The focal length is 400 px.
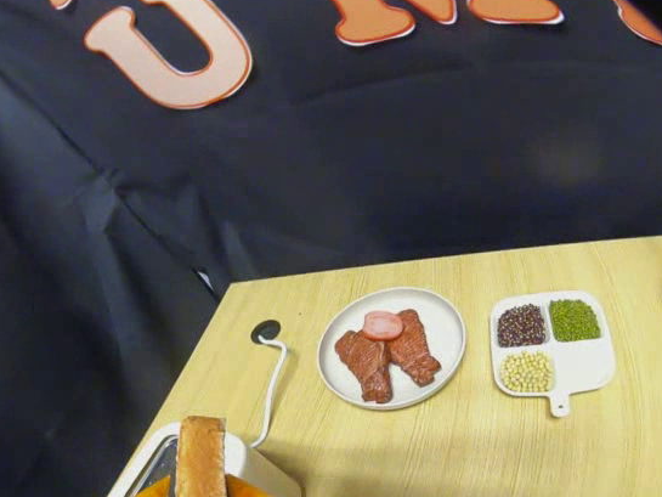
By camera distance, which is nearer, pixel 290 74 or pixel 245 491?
pixel 245 491

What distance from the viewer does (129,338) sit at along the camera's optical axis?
0.906 meters

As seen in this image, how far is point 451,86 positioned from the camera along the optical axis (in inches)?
21.66

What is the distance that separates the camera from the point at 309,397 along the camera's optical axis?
1.664ft

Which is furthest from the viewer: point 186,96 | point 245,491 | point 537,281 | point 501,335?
point 186,96

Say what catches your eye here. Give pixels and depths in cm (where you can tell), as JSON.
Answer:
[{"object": "toaster", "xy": [262, 467], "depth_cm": 29.1}, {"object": "tabletop", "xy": [578, 474]}]

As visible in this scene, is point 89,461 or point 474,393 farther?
point 89,461

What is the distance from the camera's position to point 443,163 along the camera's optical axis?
657 mm

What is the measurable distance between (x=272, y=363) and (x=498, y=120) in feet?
1.866

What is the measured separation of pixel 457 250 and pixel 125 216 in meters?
0.796

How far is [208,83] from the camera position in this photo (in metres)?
0.678

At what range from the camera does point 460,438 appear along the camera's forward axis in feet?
1.264

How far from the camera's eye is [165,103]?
741mm

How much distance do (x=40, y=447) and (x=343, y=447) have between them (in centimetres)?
71.1

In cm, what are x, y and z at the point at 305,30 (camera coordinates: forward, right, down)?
(55.2, -0.4, -39.9)

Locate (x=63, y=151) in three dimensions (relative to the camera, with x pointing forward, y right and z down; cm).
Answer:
(82.7, -64.1, -32.1)

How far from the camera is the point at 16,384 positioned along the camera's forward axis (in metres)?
0.607

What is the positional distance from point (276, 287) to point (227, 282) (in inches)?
14.36
